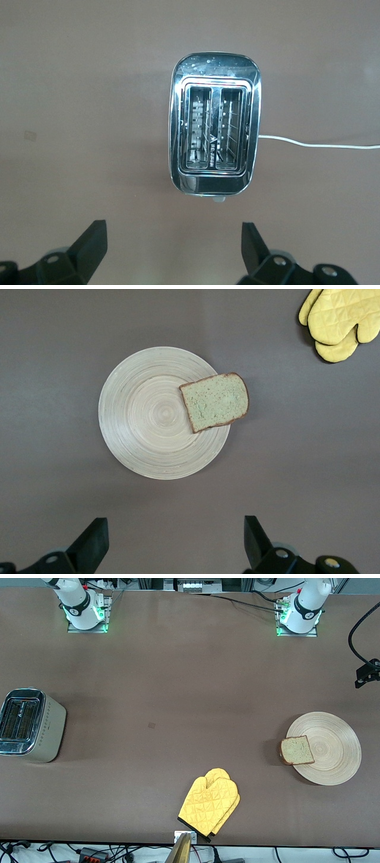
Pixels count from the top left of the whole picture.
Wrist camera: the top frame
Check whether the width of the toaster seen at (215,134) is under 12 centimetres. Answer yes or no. No
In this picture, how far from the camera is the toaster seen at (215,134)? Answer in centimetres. 39.9 centimetres
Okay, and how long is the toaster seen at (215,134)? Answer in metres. 0.247 metres
